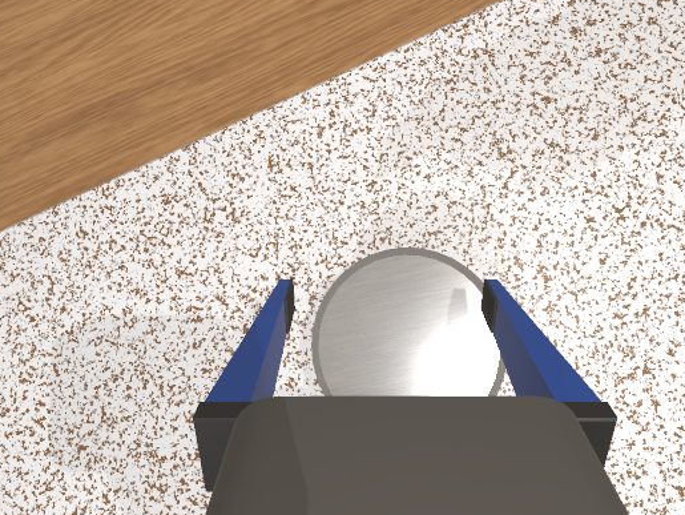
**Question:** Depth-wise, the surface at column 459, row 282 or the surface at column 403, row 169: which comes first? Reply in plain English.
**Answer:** Measured from the camera, the closer of the surface at column 459, row 282 and the surface at column 403, row 169 is the surface at column 459, row 282.

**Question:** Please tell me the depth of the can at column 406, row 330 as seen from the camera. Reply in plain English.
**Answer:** Relative to the camera, the can at column 406, row 330 sits at a depth of 210 mm.

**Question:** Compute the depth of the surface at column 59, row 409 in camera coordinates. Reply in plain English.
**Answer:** The surface at column 59, row 409 is at a depth of 267 mm.

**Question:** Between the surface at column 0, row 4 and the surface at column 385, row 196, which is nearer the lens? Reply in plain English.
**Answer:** For the surface at column 385, row 196 versus the surface at column 0, row 4, closer to the camera is the surface at column 385, row 196.

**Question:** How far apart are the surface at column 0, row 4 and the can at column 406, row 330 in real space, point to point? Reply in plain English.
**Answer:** The real-world distance between the surface at column 0, row 4 and the can at column 406, row 330 is approximately 1289 mm.

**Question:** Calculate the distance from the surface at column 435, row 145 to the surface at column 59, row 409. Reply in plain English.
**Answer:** Measured in 3D, the distance from the surface at column 435, row 145 to the surface at column 59, row 409 is 240 mm.

